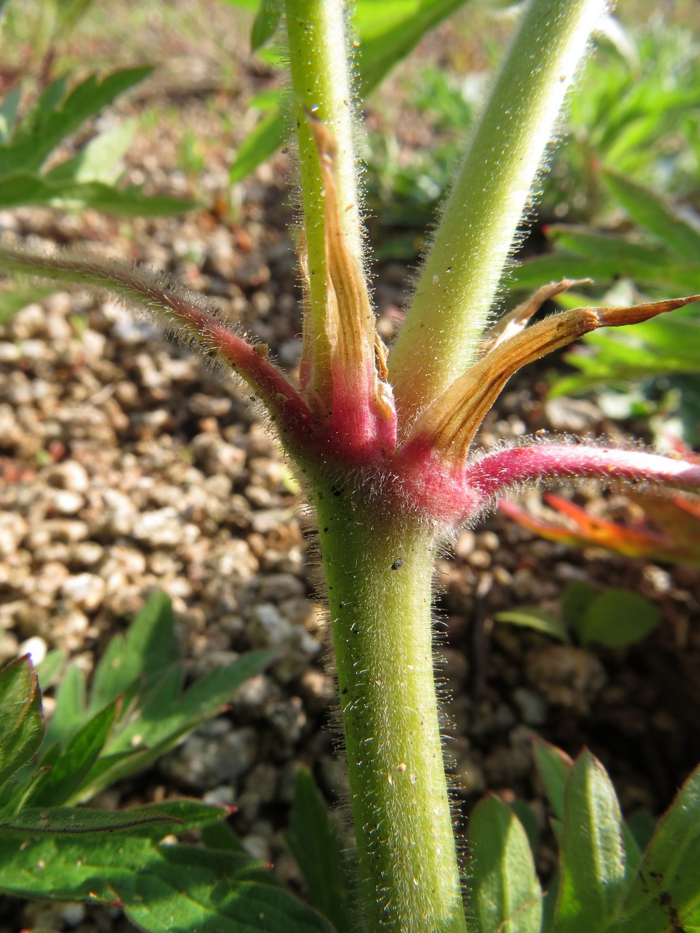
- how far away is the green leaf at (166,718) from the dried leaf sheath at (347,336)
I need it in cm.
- 3.0cm.
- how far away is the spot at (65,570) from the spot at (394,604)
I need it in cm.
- 4.1cm.
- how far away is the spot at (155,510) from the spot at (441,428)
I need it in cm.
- 4.6cm.
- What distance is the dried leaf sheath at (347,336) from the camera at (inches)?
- 1.9in.
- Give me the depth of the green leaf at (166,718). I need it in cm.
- 6.3cm.
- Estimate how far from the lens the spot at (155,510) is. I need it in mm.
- 89mm.
